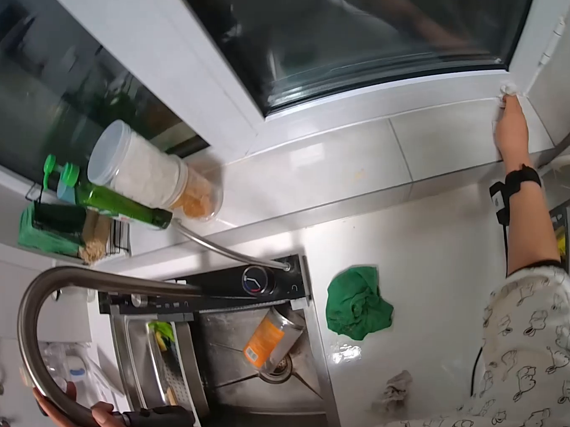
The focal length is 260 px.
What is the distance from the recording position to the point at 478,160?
34.6cm

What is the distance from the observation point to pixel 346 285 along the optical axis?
420mm

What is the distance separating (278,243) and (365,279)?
0.609 ft

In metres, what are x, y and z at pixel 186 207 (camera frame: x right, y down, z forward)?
(-0.171, -0.010, 0.424)

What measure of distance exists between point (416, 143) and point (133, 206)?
0.509 meters

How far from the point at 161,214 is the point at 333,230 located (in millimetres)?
339

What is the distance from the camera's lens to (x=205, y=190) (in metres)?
0.438

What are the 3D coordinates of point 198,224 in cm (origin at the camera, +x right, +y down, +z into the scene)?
(-16.1, 2.0, 45.9)

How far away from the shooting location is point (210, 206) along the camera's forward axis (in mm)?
464

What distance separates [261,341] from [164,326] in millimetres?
348

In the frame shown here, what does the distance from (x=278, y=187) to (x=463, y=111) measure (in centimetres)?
36.2

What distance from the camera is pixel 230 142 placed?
0.424m

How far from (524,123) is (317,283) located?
47.5 cm

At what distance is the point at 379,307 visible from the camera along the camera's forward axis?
39.6cm

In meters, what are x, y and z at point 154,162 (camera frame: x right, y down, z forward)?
(-0.178, -0.069, 0.313)

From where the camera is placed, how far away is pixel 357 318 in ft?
1.299

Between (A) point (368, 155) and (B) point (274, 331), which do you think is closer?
(A) point (368, 155)

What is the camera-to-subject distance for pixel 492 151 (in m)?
0.338

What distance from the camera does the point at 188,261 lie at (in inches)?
20.61
